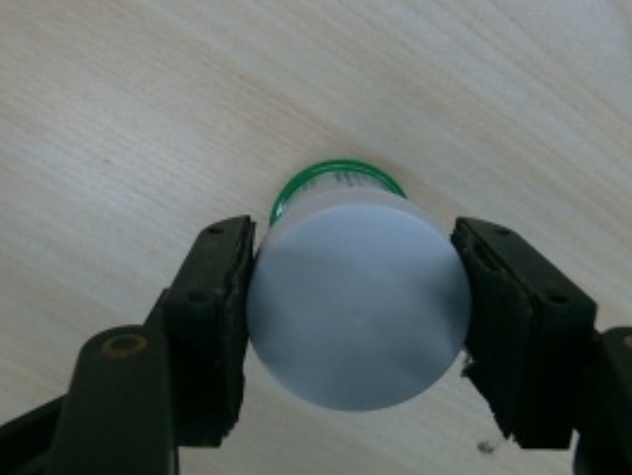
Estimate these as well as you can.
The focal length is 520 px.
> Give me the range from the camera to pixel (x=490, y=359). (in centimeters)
about 8.2 centimeters
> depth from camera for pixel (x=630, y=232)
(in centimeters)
about 14.9 centimeters
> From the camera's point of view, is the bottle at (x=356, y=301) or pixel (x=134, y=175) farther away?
pixel (x=134, y=175)
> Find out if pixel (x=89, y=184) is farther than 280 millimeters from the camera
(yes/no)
no
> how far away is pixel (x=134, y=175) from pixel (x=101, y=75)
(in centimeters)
about 2.8 centimeters
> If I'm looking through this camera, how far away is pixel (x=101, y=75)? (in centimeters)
about 13.4 centimeters
